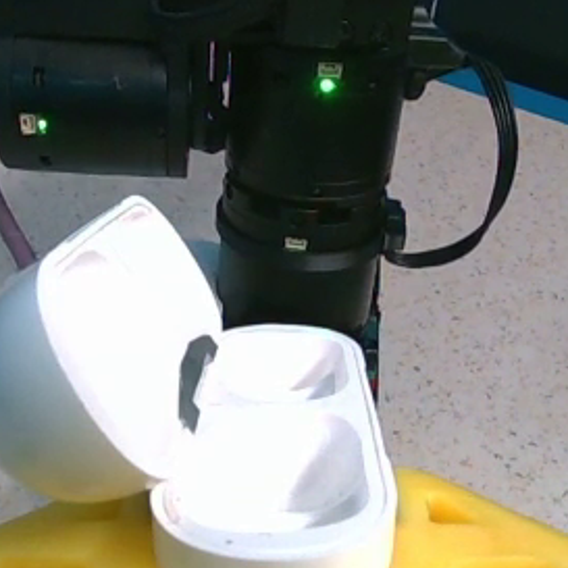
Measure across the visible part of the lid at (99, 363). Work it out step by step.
True size ≈ 2.0 cm
Edge pixels: (27, 273), (174, 457)
Size in the image = √((174 - 27)² + (457 - 273)²) = 236 px
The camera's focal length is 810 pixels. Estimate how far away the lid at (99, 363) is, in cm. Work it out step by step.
Depth = focal length · true size / size in the image = 810 · 2.0 / 236 = 6.9 cm
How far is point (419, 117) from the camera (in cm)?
65.7
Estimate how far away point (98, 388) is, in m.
0.064
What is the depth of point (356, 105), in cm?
23.9
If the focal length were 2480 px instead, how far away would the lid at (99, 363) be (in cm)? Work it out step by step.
Depth = focal length · true size / size in the image = 2480 · 2.0 / 236 = 21.0 cm
